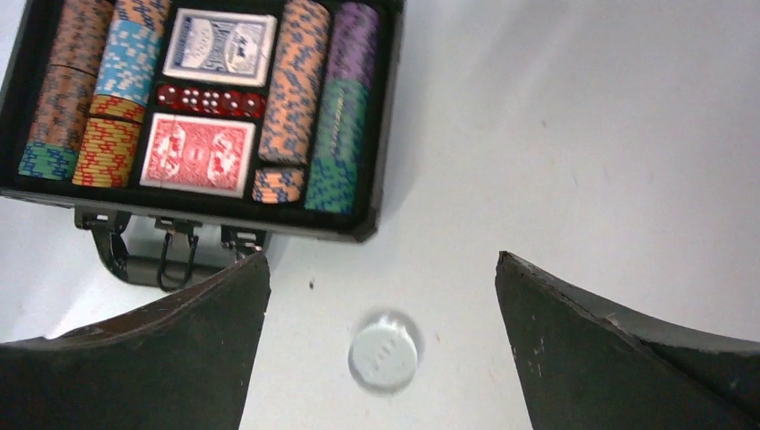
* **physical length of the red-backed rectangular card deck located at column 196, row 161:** 89 mm
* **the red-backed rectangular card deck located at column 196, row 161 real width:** 64 mm
